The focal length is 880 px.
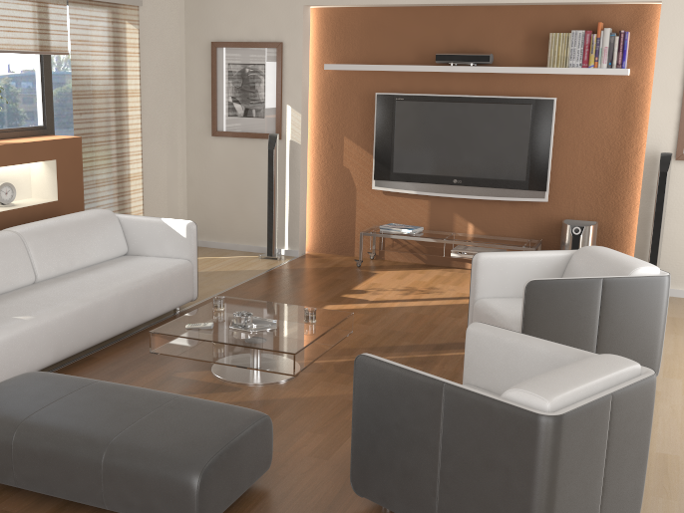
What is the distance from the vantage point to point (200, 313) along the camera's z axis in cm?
533

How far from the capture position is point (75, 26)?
690 centimetres

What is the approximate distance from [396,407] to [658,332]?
7.75 ft

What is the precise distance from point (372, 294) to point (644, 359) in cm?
250

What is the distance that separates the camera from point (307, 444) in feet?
13.8

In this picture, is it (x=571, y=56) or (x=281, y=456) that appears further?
(x=571, y=56)

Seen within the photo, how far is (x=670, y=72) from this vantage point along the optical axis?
23.2 ft

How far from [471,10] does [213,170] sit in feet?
9.29

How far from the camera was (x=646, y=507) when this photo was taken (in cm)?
373

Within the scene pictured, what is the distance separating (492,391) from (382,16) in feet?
16.2

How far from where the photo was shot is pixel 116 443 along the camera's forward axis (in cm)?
337

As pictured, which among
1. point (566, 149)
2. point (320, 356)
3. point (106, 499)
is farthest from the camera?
point (566, 149)

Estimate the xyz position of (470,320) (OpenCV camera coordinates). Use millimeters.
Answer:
(809, 405, 5631)

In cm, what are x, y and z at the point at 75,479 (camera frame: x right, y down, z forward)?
(-104, 87, 339)

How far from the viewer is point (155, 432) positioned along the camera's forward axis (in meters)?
3.45

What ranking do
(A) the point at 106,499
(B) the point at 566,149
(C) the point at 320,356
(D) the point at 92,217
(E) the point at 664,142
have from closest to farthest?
(A) the point at 106,499
(C) the point at 320,356
(D) the point at 92,217
(E) the point at 664,142
(B) the point at 566,149

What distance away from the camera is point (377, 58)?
812 cm

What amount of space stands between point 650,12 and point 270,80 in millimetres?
3294

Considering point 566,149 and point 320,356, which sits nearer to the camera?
point 320,356

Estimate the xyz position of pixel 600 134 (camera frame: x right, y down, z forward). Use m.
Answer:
(2.17, -1.02, 7.57)

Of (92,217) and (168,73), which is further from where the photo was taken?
(168,73)

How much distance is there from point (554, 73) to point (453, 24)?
1.02 m

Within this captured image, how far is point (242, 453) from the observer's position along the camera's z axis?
3.52 m
